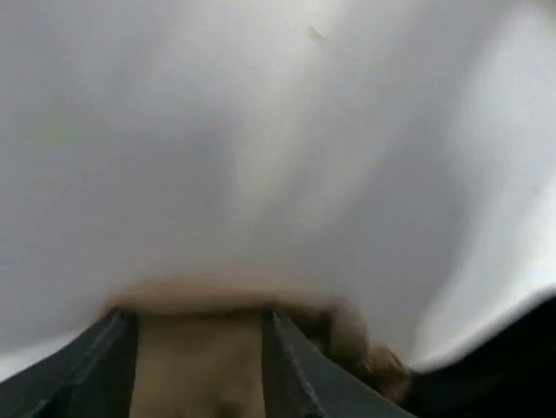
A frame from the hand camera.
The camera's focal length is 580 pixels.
Prompt: Judging from the image, how far is the spot at pixel (x=544, y=30) from the spot at pixel (x=456, y=121), in inches? Just the number.
Response: 1.7

Prompt: Between the spot at pixel (x=544, y=30) and the spot at pixel (x=205, y=306), which is at greater depth?
Response: spot at pixel (x=544, y=30)

Prompt: camera distance: the spot at pixel (x=331, y=102) less than the spot at pixel (x=137, y=112)? Return a boolean.
Response: false

Prompt: Which object has the greater depth, the spot at pixel (x=456, y=121) or the spot at pixel (x=11, y=280)?
Response: spot at pixel (x=456, y=121)

Prompt: Distance from the spot at pixel (x=137, y=112) to the spot at pixel (x=331, y=102), in inches? Just the number.
Response: 2.2

